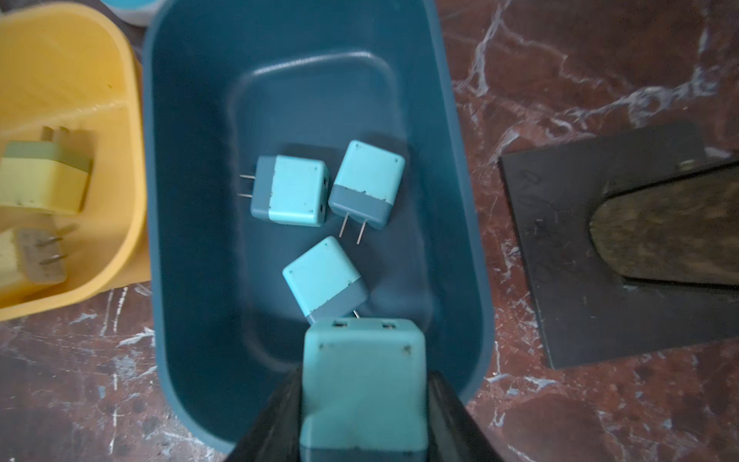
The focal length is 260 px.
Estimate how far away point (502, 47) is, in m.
0.21
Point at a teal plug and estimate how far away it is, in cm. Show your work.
Pixel: (288, 195)
Endpoints: (253, 186), (327, 194)
Size in the image = √((327 − 253)² + (194 − 186)²) = 74 px
True size ≈ 4.9 cm
Distance = focal length × true size ÷ size in the image = 260 × 4.9 ÷ 74 = 17.2 cm
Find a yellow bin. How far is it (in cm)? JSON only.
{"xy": [67, 61], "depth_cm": 17.7}
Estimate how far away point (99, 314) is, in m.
0.20
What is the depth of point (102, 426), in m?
0.19
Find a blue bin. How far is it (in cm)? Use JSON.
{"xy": [270, 77], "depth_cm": 20.6}
